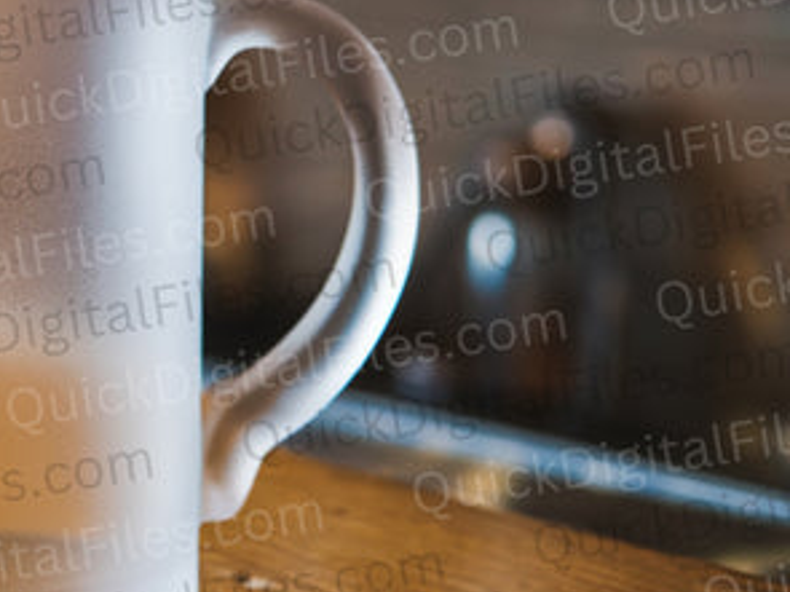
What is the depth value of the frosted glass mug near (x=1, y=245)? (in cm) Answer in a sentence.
The depth of the frosted glass mug near (x=1, y=245) is 66.4 cm.
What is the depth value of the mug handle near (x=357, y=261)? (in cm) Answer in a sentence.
The depth of the mug handle near (x=357, y=261) is 68.1 cm.
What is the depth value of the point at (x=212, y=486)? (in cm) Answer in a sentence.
The depth of the point at (x=212, y=486) is 70.2 cm.
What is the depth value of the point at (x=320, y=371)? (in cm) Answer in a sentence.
The depth of the point at (x=320, y=371) is 68.4 cm.
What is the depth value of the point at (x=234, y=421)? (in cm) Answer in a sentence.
The depth of the point at (x=234, y=421) is 70.0 cm.
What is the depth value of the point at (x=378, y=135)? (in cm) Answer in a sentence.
The depth of the point at (x=378, y=135) is 68.1 cm.
